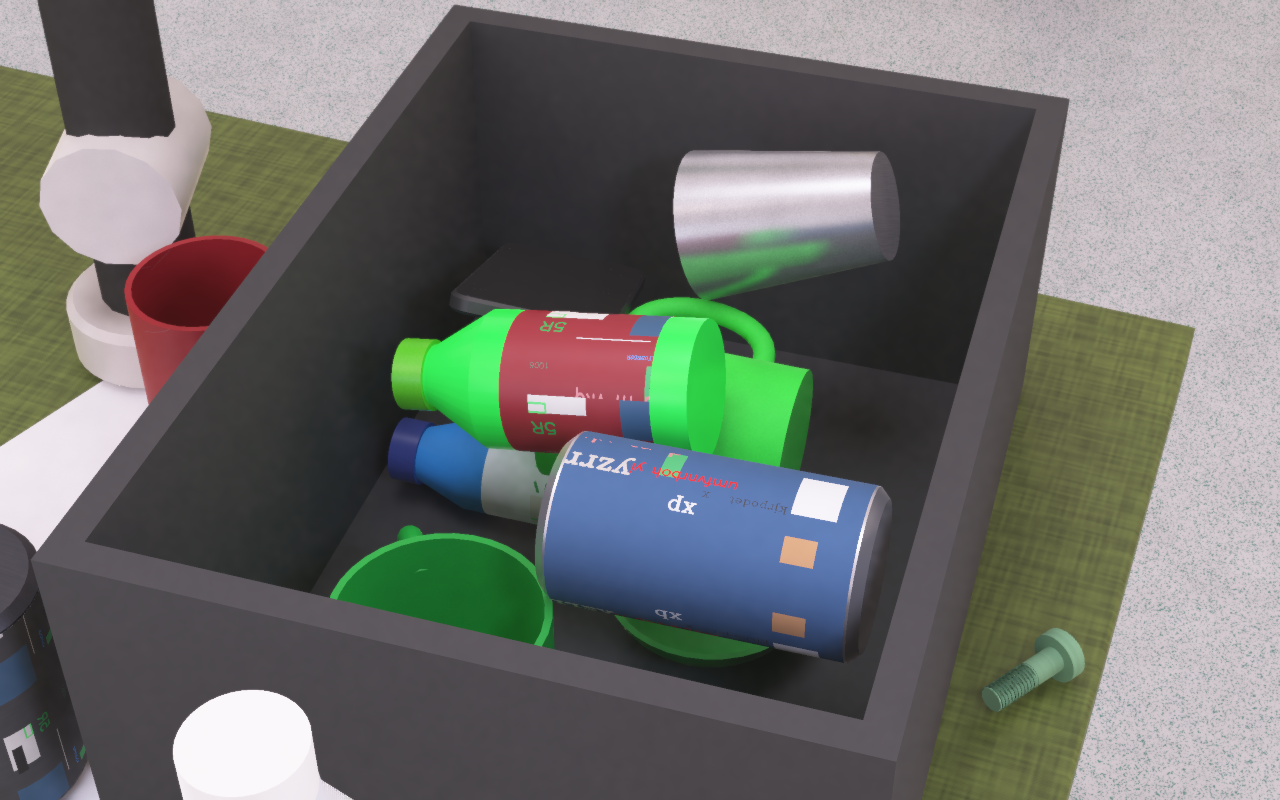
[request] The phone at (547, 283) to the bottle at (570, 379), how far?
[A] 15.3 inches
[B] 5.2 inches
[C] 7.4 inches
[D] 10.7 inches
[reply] B
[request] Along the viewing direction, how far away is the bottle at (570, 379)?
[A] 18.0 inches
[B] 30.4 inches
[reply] B
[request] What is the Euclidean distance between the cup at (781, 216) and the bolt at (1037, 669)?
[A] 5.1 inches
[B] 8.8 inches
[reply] B
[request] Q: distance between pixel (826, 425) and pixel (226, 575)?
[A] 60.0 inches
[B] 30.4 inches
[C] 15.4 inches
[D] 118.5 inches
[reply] C
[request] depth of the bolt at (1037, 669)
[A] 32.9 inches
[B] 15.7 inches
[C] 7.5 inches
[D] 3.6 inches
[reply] A
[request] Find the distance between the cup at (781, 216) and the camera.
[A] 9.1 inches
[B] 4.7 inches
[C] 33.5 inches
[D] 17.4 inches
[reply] C
